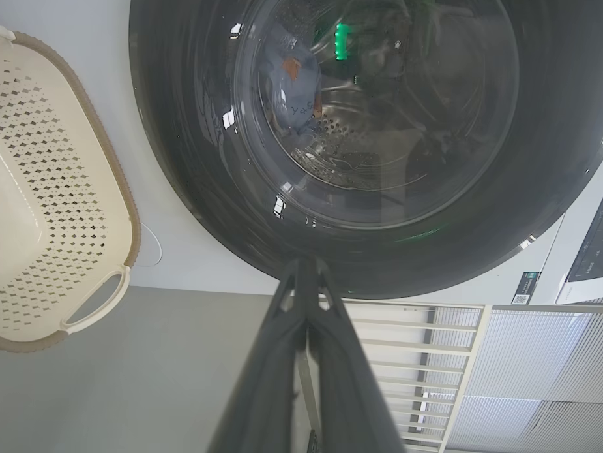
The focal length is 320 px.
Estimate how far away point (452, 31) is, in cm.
29.2
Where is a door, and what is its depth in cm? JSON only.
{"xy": [562, 146], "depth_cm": 28.5}
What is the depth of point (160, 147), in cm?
34.7
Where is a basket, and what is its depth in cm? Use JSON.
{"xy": [113, 178], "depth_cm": 40.8}
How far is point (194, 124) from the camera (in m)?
0.331
